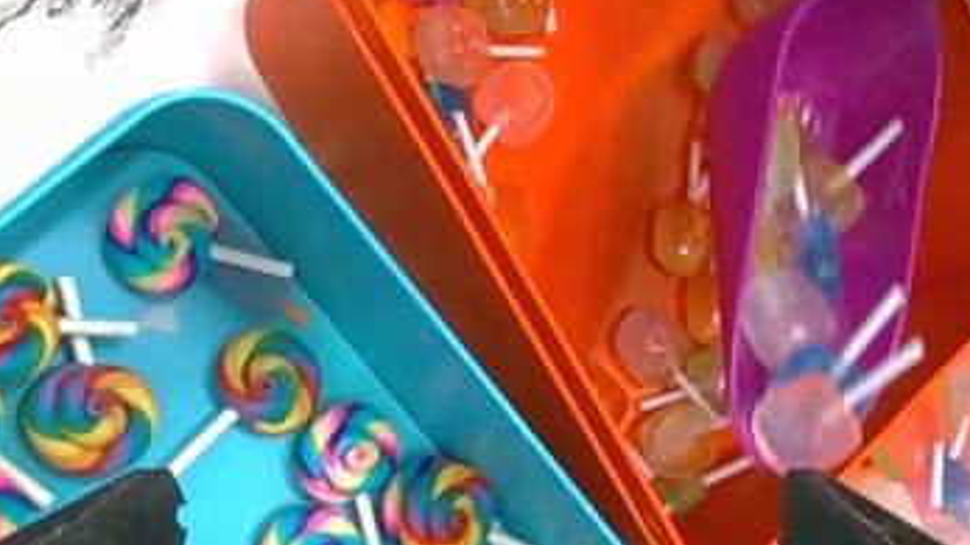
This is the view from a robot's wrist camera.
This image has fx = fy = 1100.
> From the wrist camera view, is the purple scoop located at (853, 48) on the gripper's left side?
No.
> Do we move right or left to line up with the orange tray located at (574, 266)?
Should be right.
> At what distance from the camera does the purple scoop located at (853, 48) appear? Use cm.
It's 27.6 centimeters away.
